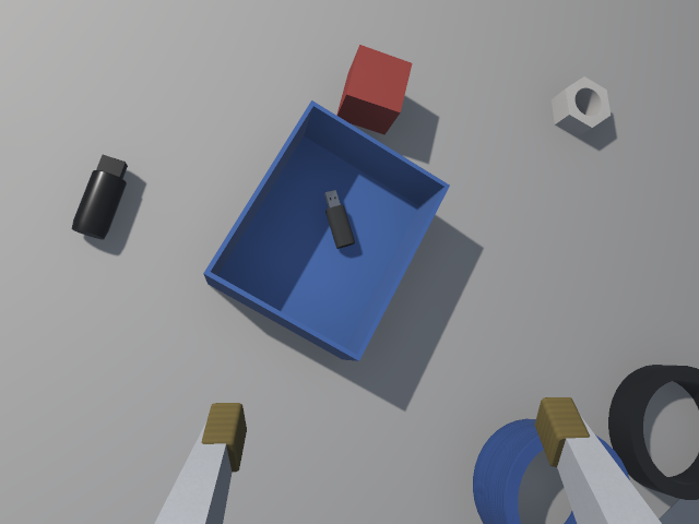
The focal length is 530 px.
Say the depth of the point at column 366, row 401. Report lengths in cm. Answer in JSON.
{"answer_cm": 37.2}
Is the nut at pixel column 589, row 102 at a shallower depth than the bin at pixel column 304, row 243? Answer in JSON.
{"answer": false}
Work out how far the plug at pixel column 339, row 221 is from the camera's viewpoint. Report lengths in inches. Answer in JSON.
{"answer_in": 14.7}
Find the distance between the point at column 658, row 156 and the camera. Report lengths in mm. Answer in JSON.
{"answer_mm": 460}
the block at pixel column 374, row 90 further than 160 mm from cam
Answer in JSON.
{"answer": true}
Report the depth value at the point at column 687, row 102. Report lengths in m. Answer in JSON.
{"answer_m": 0.476}
